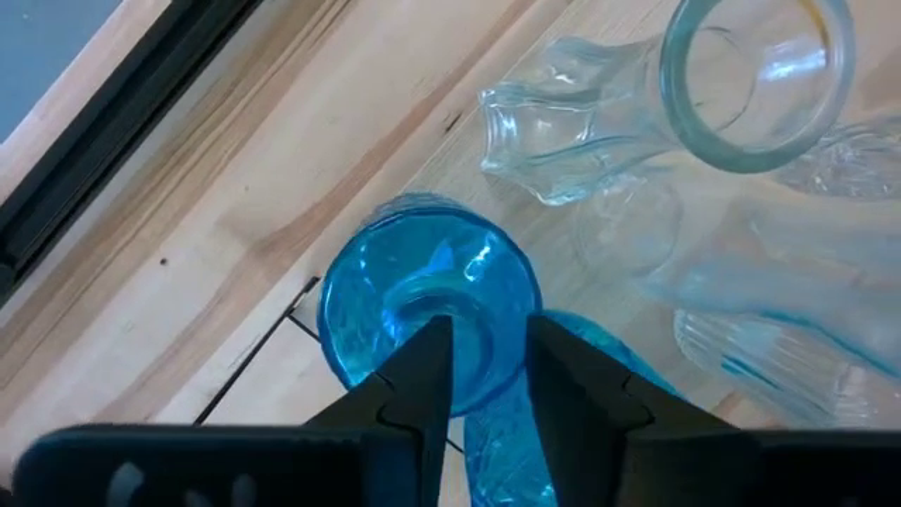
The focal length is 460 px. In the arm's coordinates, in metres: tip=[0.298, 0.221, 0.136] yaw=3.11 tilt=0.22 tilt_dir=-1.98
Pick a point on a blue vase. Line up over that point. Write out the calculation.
Blue vase: pixel (430, 303)
Going straight down, the gripper lands at: (495, 336)
Gap right in the image ≈ -0.015 m
Gap up in the image ≈ 0.010 m
Image right, in the arm's axes = (cos(yaw), sin(yaw)) = (cos(3.11), sin(3.11)) = (-1.000, 0.032)
Image up, in the arm's axes = (-sin(yaw), cos(yaw)) = (-0.032, -1.000)
Move = gap right × image right + gap up × image up = -0.015 × (-1.000, 0.032) + 0.010 × (-0.032, -1.000) = (0.015, -0.010) m
Target = tip + move = (0.298, 0.221) + (0.015, -0.010) = (0.313, 0.211) m
Length of the move = √(0.015² + (-0.010)²) = 0.018 m
Already lined up (within 0.02 m)? 0.018 < 0.02, so yes
